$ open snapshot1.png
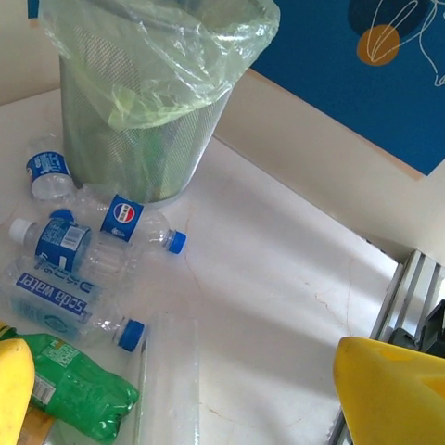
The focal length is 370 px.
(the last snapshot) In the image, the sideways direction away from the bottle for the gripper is right.
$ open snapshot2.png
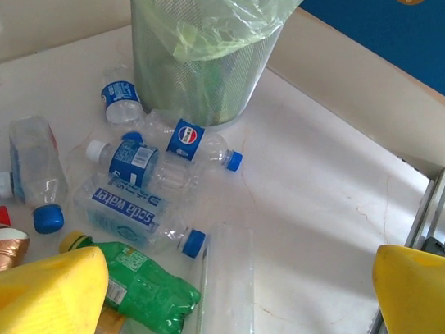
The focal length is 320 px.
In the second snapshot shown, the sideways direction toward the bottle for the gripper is left.
